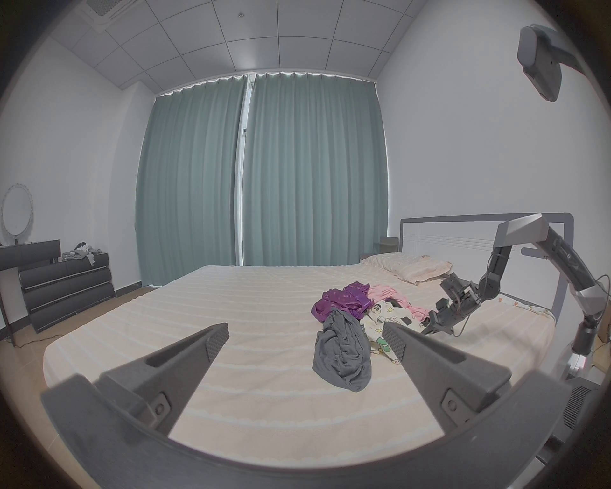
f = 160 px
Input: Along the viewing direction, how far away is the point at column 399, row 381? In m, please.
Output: 0.278 metres, roughly.
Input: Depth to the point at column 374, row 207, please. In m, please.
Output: I'd estimate 1.870 metres.
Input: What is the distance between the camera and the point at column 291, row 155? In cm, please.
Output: Around 171.5 centimetres.
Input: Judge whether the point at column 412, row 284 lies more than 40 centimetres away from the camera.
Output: Yes
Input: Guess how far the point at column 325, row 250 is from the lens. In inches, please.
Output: 73.5 inches, roughly.
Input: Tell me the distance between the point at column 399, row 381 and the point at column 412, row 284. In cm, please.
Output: About 76.3 centimetres, straight-line.
